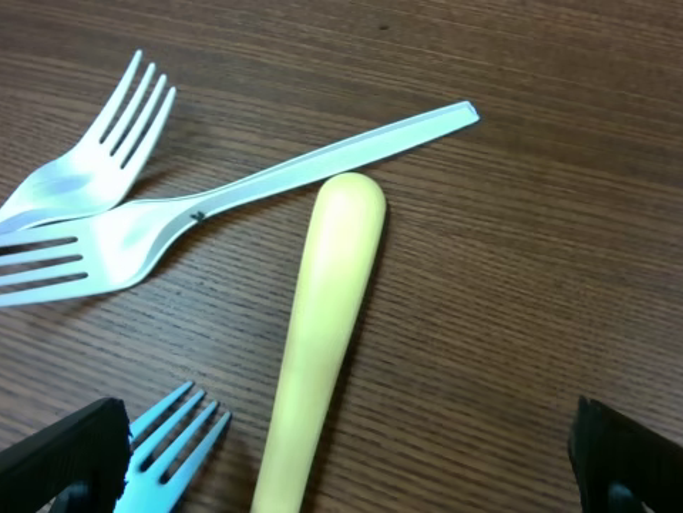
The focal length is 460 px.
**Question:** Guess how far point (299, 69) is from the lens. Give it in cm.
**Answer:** about 17.2 cm

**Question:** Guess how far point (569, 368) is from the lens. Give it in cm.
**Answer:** about 13.8 cm

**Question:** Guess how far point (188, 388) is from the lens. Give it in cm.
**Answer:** about 13.6 cm

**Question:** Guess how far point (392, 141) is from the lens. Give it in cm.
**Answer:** about 16.1 cm

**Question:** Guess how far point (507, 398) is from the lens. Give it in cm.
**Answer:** about 13.5 cm

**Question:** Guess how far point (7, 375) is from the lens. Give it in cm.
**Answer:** about 13.9 cm

